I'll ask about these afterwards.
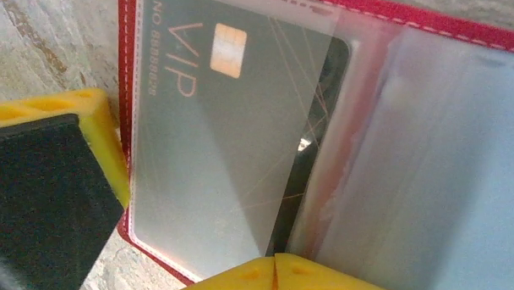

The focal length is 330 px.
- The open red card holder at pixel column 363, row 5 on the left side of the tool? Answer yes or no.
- No.
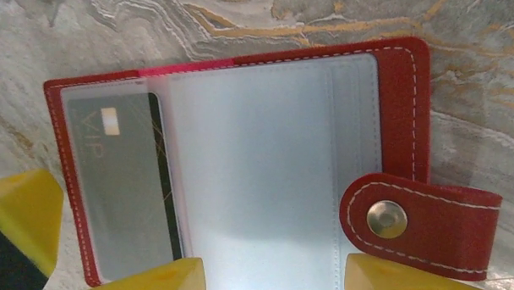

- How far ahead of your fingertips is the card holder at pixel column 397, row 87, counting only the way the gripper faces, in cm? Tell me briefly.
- Approx. 1.9 cm.
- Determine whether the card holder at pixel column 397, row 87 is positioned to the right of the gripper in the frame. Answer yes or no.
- Yes.
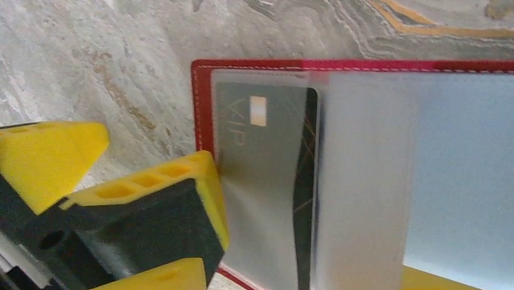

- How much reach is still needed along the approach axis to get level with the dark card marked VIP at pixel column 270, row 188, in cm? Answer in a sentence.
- The dark card marked VIP at pixel column 270, row 188 is 3.7 cm ahead.
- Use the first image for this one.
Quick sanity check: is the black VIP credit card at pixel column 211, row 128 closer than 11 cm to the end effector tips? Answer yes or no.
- Yes.
